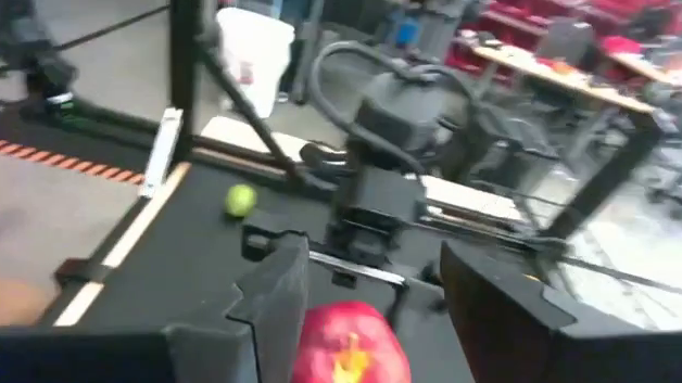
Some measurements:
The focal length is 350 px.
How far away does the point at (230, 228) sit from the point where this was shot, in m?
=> ~0.559m
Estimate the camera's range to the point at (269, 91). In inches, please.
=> ~93.4in
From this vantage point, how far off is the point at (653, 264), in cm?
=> ~246.6cm
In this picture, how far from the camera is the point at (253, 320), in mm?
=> ~61mm
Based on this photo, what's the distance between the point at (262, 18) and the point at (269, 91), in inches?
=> ~17.4in
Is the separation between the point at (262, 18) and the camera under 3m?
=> yep
